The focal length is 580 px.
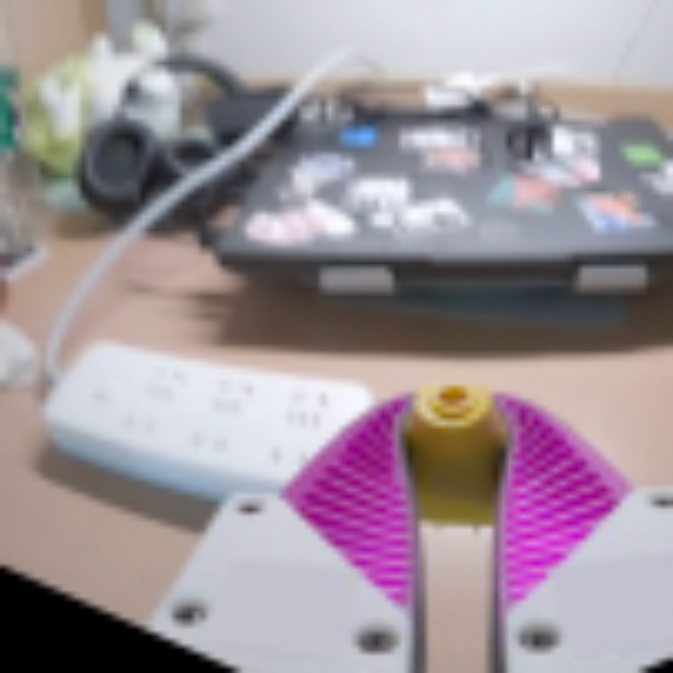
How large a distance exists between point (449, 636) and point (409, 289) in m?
0.249

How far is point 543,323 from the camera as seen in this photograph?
36.6 centimetres

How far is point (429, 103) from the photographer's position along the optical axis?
493 mm

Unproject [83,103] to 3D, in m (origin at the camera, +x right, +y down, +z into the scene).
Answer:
(-0.269, -0.215, 0.523)

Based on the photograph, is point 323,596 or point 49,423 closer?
point 323,596

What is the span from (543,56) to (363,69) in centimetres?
23.9

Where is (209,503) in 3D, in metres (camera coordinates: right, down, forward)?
(-0.066, 0.088, 0.287)

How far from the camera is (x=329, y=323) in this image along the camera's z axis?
391mm

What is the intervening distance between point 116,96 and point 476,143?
363 mm

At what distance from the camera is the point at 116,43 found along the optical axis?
0.766 meters

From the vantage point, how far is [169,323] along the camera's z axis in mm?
404

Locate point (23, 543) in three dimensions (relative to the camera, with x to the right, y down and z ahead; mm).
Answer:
(-171, 124, 262)

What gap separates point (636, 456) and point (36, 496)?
1.060 feet

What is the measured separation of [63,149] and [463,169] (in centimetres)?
40.5

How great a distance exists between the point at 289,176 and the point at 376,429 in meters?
0.326

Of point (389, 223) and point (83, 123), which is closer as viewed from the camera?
point (389, 223)

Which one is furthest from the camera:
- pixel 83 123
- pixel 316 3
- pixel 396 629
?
pixel 316 3

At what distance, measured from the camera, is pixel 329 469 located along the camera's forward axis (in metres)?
0.123

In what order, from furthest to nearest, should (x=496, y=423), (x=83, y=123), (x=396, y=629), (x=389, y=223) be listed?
(x=83, y=123)
(x=389, y=223)
(x=496, y=423)
(x=396, y=629)

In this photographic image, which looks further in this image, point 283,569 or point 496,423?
point 496,423

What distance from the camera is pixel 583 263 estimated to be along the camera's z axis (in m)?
0.322

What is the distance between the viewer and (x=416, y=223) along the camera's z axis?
0.363 m

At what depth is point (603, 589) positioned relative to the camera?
0.253 ft
